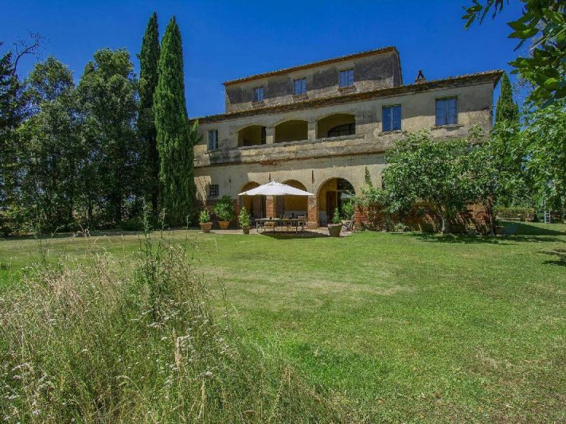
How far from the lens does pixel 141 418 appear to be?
2115 millimetres

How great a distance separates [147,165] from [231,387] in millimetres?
22978

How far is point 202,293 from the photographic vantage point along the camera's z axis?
3571 millimetres

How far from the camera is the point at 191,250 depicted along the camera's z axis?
33.0 feet

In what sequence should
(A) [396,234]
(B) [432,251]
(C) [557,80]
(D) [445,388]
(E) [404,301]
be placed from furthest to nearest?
(A) [396,234] > (B) [432,251] > (E) [404,301] > (D) [445,388] > (C) [557,80]

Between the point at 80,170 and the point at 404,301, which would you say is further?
the point at 80,170

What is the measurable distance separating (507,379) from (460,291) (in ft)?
10.3

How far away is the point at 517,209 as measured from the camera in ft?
97.0

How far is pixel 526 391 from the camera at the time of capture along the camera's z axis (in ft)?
9.50

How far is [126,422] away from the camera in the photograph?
2165 millimetres

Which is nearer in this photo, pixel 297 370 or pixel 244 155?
pixel 297 370

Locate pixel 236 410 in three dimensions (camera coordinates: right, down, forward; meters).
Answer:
(-0.30, 1.31, 2.14)

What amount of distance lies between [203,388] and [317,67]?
24.3m

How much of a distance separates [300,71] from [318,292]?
841 inches

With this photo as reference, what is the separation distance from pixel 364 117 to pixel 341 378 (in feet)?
60.1

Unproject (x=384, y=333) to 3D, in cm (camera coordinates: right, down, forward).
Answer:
(129, 155, 411)

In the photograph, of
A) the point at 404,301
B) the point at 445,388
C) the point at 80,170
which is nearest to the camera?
the point at 445,388

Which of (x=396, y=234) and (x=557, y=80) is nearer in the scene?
(x=557, y=80)

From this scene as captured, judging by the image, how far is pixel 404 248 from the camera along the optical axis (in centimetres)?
1137

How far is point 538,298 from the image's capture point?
5.56m

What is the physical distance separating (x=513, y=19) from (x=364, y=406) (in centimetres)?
313

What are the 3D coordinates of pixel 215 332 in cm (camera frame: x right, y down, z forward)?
(-61, 109, 294)

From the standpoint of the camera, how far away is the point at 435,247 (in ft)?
38.5
